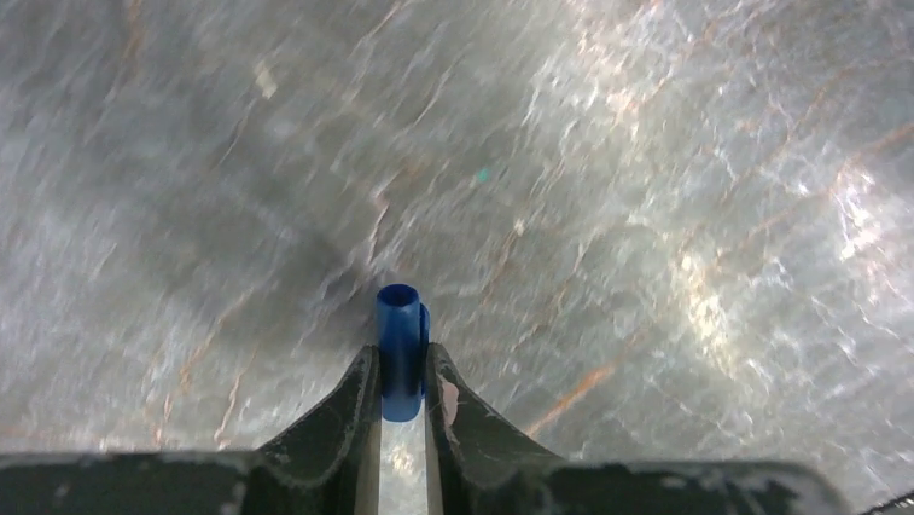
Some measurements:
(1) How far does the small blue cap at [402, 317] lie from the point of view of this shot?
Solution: I'd say 129 millimeters.
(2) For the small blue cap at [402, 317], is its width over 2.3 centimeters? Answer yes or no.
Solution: no
